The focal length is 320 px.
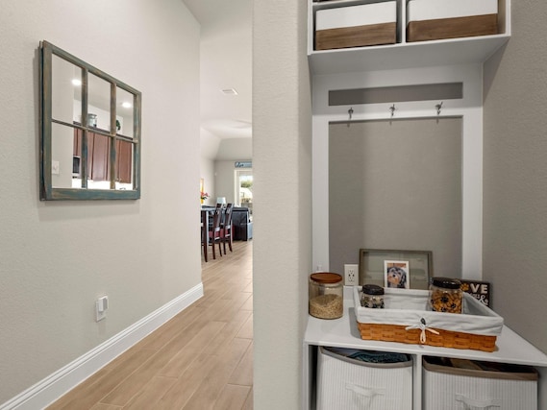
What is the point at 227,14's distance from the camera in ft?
11.0

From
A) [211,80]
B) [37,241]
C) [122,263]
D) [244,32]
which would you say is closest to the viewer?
[37,241]

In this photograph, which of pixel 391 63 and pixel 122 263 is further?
pixel 122 263

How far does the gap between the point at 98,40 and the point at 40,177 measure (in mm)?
1004

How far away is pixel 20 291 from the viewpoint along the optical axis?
5.11 feet

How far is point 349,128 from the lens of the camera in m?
1.57

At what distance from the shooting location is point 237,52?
4311 millimetres

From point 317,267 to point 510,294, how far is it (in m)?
0.77

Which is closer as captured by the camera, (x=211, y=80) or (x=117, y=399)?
(x=117, y=399)

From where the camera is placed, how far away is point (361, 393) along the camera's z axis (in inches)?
44.3

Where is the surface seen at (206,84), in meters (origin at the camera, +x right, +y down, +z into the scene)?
(-1.15, -2.06, 5.52)

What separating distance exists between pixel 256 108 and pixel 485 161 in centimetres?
103

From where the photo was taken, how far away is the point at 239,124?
8717mm

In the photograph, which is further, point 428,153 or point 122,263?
point 122,263

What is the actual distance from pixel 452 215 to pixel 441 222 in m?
0.05

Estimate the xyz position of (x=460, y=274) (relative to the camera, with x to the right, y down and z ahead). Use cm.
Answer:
(85, 31, 148)

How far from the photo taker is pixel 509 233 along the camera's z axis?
48.4 inches

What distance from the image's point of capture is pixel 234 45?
4.11m

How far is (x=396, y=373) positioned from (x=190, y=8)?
11.6 feet

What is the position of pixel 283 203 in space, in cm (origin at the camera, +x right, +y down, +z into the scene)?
(3, -1, 110)

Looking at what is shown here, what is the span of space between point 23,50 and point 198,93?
2095 millimetres

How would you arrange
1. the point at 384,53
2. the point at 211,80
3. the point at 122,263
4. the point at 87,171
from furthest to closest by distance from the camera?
the point at 211,80 → the point at 122,263 → the point at 87,171 → the point at 384,53

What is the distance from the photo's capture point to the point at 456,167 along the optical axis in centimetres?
148
